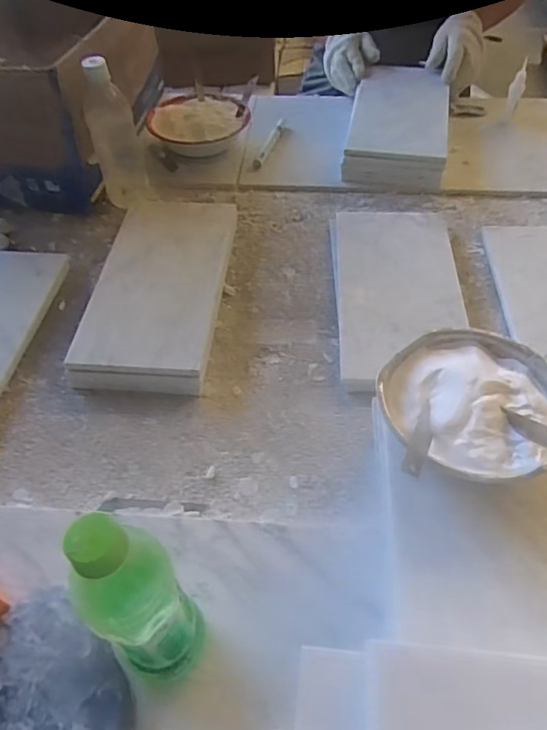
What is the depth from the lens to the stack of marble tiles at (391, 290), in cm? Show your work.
Opposite edges: (369, 212), (369, 391)
True size across the view: about 22.4 cm
Apparent size = 391 - 212 = 179 px
Focal length: about 560 px
Distance from the camera = focal length * true size / apparent size = 560 * 22.4 / 179 = 70.1 cm
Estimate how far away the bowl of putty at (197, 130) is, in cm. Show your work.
Opposite edges: (145, 125), (248, 123)
True size across the view: about 17.1 cm
Apparent size = sqrt((248 - 145)^2 + (125 - 123)^2) = 103 px
Distance from the camera = focal length * true size / apparent size = 560 * 17.1 / 103 = 93.0 cm
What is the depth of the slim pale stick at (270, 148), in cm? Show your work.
Opposite edges: (284, 120), (253, 170)
True size across the view: about 9.7 cm
Apparent size = sqrt((284 - 253)^2 + (170 - 120)^2) = 59 px
Distance from the camera = focal length * true size / apparent size = 560 * 9.7 / 59 = 92.1 cm
